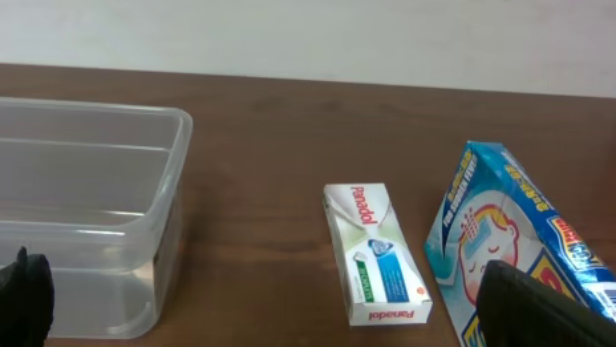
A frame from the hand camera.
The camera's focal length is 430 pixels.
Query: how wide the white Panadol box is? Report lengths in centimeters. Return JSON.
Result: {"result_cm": 5.0}
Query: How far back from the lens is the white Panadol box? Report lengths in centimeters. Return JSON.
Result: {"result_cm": 27.1}
